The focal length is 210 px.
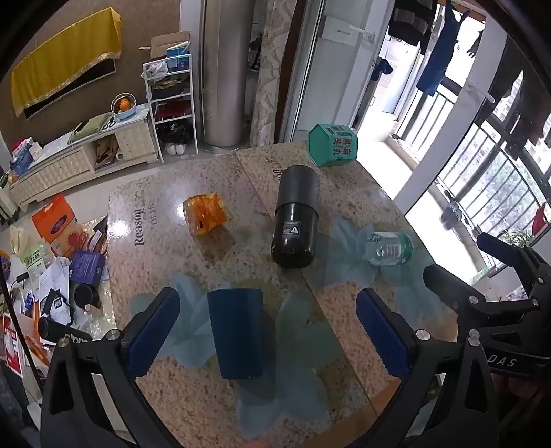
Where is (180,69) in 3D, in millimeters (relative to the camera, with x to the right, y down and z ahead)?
(-583, -1036, 985)

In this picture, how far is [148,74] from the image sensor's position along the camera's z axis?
902mm

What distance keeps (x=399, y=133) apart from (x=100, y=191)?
326.1 centimetres

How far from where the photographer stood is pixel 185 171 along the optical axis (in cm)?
44.3

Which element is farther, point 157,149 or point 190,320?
point 157,149

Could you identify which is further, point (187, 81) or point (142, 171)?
point (142, 171)

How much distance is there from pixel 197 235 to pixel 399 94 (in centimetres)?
258.2

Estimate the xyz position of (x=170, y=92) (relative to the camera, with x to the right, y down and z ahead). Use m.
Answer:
(-0.673, -0.919, 1.088)

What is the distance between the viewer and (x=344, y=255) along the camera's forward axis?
37.7 cm

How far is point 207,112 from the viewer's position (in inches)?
54.78

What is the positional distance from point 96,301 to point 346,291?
0.73 metres

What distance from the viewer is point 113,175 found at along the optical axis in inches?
53.81

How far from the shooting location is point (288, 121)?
1.51 meters

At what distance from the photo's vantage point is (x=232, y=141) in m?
1.62

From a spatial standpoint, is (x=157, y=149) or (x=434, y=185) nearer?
(x=157, y=149)

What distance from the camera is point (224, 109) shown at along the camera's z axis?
53.30 inches

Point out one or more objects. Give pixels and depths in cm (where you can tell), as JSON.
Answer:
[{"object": "teal box", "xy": [332, 145], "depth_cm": 43.6}, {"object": "black cylinder", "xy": [294, 215], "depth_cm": 32.2}, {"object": "orange glass", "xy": [207, 214]}, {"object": "granite table", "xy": [214, 407], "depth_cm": 21.2}, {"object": "dark blue cup", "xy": [238, 333], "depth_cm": 22.7}]

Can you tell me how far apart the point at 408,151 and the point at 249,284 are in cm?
256.9
